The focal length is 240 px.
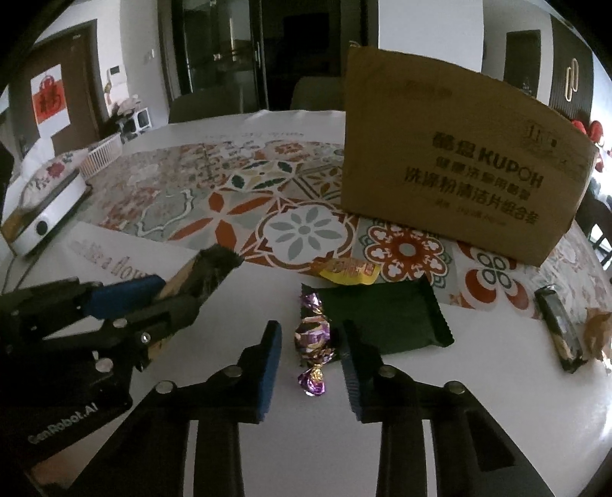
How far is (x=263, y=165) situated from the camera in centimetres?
31.1

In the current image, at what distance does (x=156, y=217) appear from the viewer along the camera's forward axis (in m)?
0.238

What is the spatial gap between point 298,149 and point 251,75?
1443 millimetres

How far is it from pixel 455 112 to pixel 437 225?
102 millimetres

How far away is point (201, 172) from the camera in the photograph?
0.313 metres

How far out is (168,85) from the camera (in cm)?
120.0

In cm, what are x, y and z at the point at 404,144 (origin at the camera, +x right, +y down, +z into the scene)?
(7.0, -8.8, 14.9)

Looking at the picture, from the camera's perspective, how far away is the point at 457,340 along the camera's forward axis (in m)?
0.129

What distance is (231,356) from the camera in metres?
0.130

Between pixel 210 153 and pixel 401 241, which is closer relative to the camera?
pixel 401 241

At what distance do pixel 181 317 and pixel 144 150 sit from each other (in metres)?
0.646

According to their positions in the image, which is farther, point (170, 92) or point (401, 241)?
point (170, 92)

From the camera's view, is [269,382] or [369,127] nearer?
[269,382]

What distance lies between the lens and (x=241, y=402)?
2.47 inches

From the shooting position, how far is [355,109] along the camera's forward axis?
0.143 metres

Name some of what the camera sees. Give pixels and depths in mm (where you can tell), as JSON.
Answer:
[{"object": "worktop", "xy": [510, 376]}, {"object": "purple-wrapped candy", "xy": [312, 337], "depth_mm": 113}]

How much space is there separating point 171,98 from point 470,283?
2.129m

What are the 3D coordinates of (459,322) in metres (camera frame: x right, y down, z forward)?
(0.105, 0.042, 0.138)
